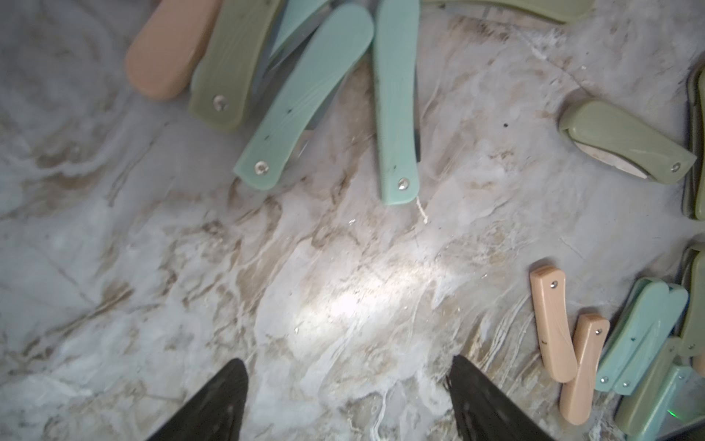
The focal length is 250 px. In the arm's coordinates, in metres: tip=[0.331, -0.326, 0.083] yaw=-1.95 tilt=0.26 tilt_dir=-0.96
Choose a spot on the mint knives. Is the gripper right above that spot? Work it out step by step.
Mint knives: pixel (304, 99)
Spot straight below the gripper: (333, 284)
Gap right in the picture ≈ -0.013 m
Gap up in the picture ≈ 0.100 m
Picture right, in the arm's axes = (cos(yaw), sin(yaw)) = (cos(-1.95), sin(-1.95)) = (-0.370, -0.929)
Picture up, in the arm's axes = (-sin(yaw), cos(yaw)) = (0.929, -0.370)
Move = gap right * picture right + gap up * picture up = -0.013 * (-0.370, -0.929) + 0.100 * (0.929, -0.370) = (0.098, -0.025) m
Target = tip + move = (0.331, -0.326) + (0.098, -0.025) = (0.429, -0.351) m
Distance to move = sqrt(0.098^2 + (-0.025)^2) = 0.101 m
Lined up (within 0.02 m)? 0.101 >= 0.02, so no
